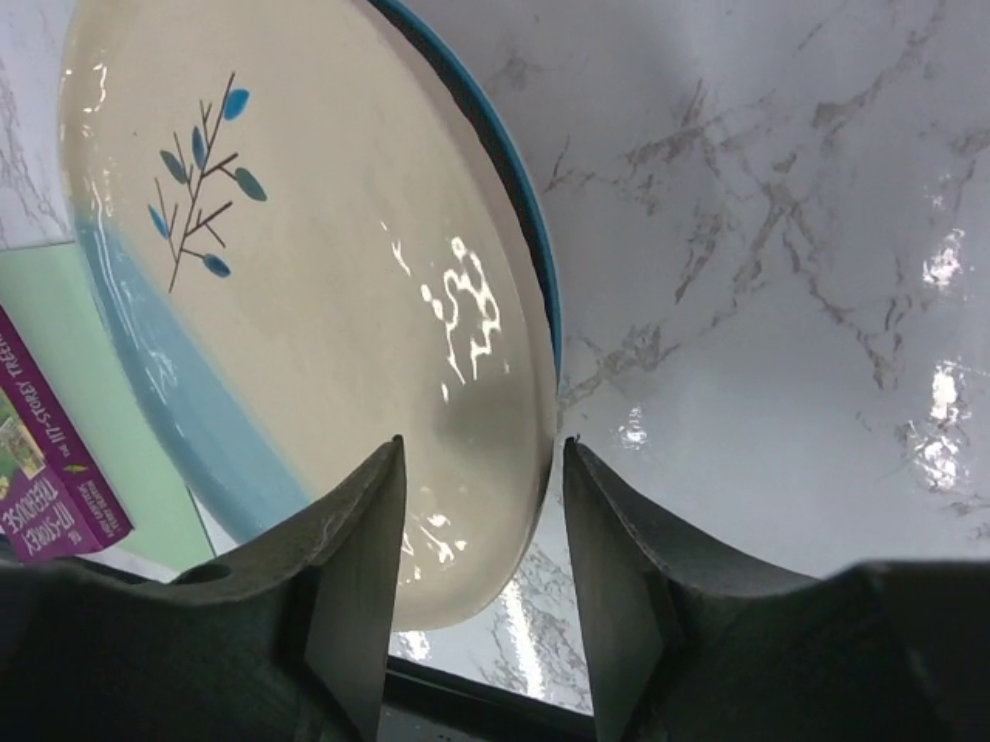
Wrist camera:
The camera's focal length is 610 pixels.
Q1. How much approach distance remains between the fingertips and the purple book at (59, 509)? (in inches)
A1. 4.3 in.

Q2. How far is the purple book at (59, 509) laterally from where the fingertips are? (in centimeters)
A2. 28.4 cm left.

